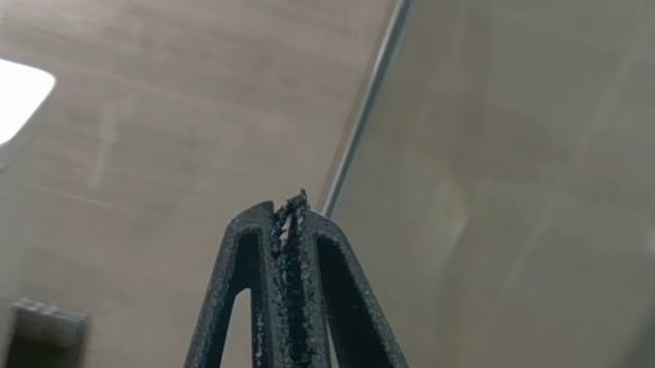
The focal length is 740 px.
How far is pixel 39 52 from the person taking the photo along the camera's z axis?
0.729 m

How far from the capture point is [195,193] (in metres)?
0.801

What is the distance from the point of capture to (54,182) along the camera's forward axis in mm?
771

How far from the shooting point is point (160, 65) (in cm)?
74.8

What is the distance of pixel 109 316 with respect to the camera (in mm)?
840

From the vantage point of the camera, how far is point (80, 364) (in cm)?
84.6

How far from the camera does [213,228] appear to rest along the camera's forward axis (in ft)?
2.660

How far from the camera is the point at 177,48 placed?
0.748 meters

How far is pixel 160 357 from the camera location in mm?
876

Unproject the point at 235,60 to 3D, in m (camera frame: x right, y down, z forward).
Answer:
(-0.097, -0.126, 0.759)

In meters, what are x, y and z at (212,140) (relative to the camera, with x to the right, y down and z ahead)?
(-0.126, -0.047, 0.788)

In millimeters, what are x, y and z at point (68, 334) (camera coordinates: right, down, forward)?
(-304, 175, 814)
